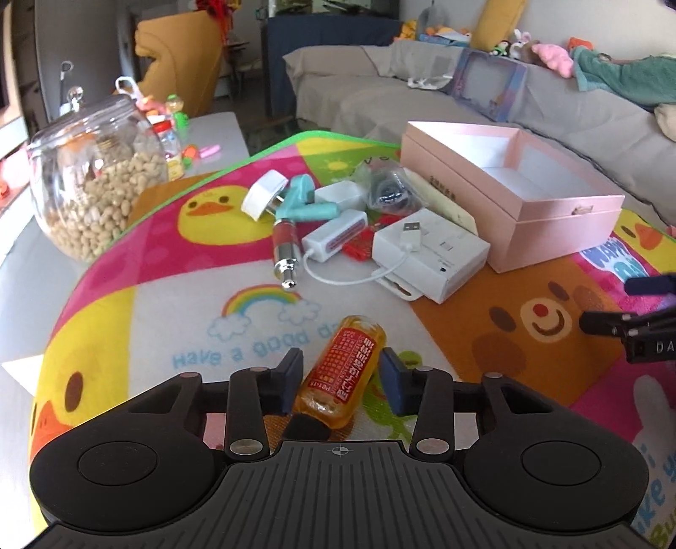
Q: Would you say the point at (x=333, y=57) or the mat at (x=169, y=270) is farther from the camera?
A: point at (x=333, y=57)
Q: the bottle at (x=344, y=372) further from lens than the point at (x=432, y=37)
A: No
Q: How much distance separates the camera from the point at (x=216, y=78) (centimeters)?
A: 170.3
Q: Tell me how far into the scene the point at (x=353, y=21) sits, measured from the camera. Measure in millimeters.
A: 1644
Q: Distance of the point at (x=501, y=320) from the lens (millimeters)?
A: 204
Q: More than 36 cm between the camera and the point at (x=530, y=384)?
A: No
